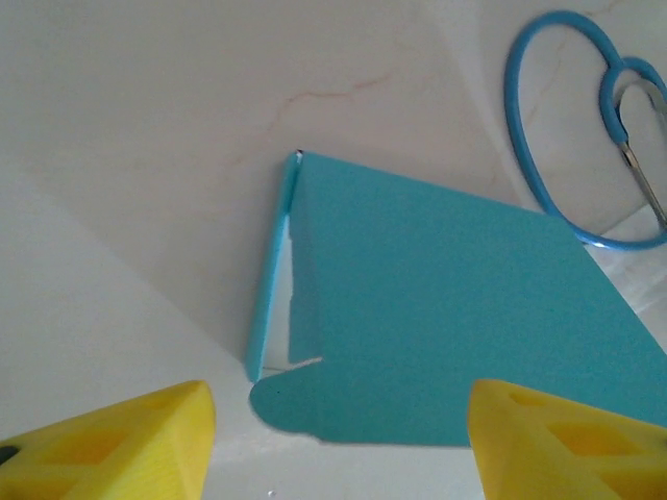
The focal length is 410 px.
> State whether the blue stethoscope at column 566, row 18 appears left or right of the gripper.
right
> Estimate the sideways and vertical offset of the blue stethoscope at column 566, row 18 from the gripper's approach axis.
right by 17.3 centimeters, then up by 9.7 centimeters
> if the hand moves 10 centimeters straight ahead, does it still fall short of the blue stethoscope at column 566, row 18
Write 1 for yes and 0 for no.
1
